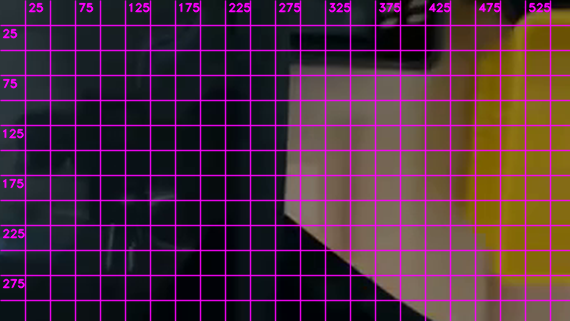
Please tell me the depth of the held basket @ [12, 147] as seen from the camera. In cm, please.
14.5
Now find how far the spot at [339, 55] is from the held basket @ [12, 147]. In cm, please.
13.3
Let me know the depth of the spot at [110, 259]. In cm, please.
14.8
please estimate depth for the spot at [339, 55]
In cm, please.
22.3
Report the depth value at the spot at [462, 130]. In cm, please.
29.3
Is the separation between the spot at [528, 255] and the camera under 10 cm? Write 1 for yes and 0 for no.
0
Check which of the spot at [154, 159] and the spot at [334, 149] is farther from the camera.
spot at [334, 149]
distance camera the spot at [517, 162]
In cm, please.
29.3
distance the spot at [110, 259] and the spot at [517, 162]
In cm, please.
22.4
